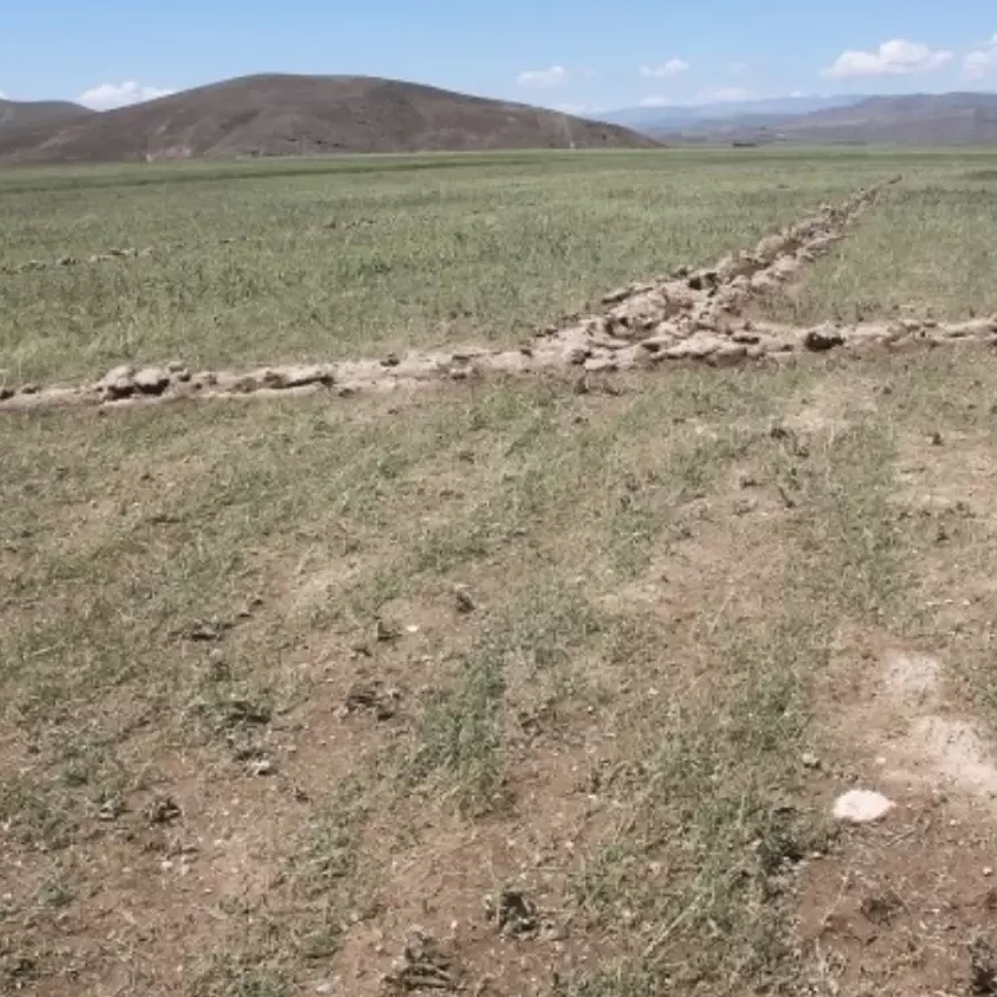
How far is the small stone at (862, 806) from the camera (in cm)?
631.6
